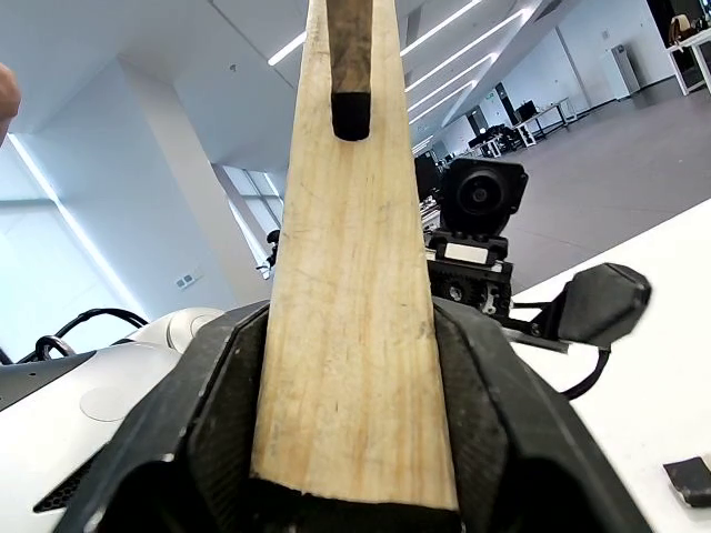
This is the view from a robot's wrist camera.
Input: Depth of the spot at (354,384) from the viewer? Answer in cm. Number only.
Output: 7.4
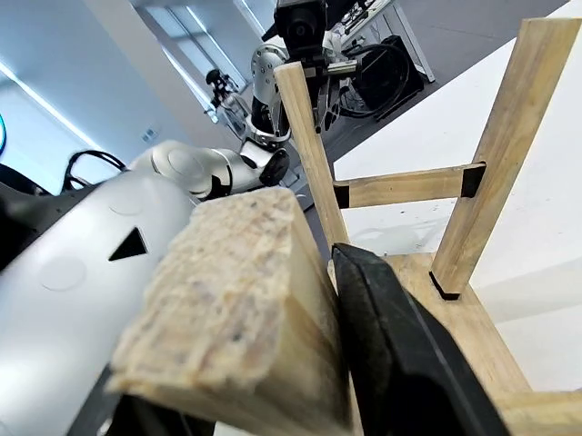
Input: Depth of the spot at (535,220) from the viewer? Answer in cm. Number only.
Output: 28.7
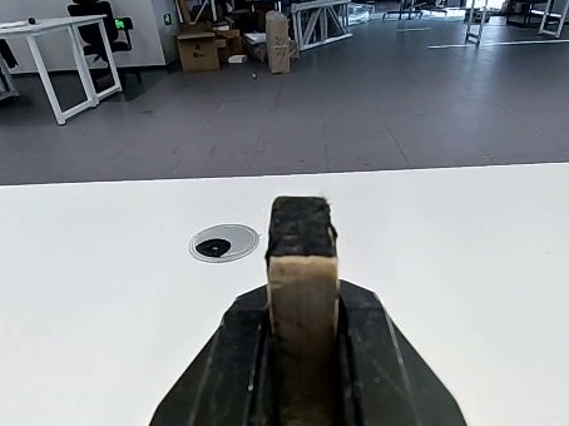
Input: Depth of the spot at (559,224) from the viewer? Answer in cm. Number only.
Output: 30.5
